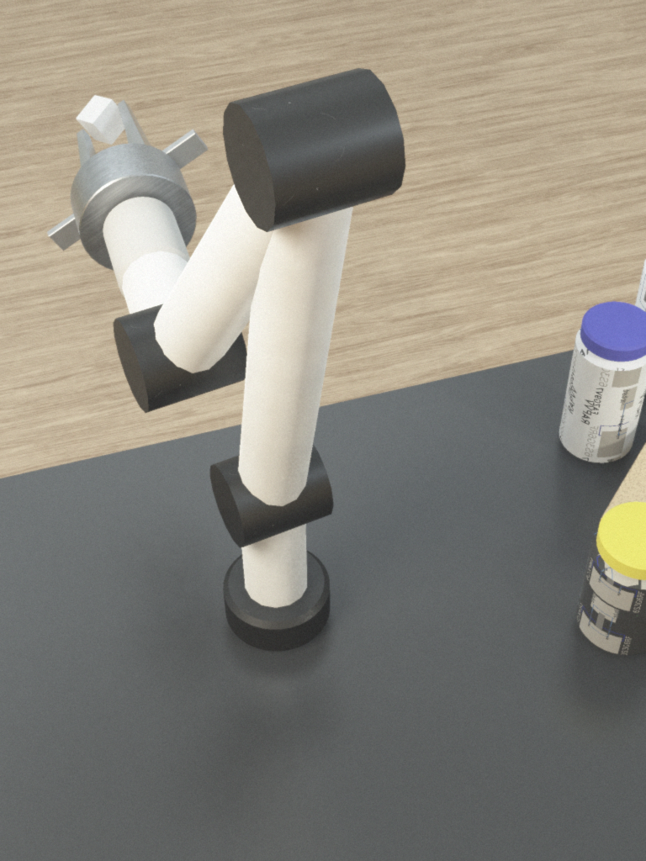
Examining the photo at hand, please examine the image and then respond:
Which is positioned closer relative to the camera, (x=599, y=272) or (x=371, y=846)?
(x=371, y=846)

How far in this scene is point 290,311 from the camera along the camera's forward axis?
0.66 meters

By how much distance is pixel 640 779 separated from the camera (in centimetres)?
86.7

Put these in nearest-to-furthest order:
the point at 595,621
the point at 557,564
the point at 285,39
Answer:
the point at 595,621 → the point at 557,564 → the point at 285,39

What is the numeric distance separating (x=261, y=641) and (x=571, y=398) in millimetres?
313

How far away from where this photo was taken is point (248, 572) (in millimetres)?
907

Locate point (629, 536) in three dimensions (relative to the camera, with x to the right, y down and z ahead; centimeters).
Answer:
(20.6, 7.1, 87.6)

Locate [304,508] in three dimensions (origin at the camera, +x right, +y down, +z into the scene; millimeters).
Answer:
(-12, 50, 846)

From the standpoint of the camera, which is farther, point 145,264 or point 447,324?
point 447,324

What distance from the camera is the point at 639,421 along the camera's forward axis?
3.583 ft

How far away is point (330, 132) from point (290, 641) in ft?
1.51

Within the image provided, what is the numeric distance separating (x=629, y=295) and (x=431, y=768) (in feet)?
5.08

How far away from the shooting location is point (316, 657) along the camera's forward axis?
935mm

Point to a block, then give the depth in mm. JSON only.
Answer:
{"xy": [102, 119], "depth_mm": 953}

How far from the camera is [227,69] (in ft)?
9.16

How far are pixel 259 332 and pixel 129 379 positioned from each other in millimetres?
133

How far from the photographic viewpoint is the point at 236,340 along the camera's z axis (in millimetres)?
763

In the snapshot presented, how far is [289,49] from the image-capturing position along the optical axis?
284.7cm
